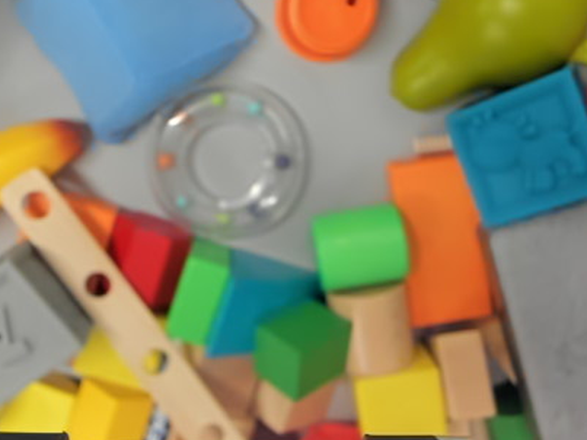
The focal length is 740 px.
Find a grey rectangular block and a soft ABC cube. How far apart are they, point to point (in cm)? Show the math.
Grey rectangular block: pixel (570, 331), depth ≈ 34.4 cm
Soft ABC cube: pixel (528, 143), depth ≈ 32.2 cm
Offset in the image plane ≈ 8.8 cm
Depth offset = 34.4 - 32.2 = 2.2 cm
Distance = √(offset in the image plane² + depth offset²) = √(8.8² + 2.2²) = 9.1 cm
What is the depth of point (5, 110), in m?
0.385
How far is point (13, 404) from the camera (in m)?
0.410
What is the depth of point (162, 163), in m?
0.393
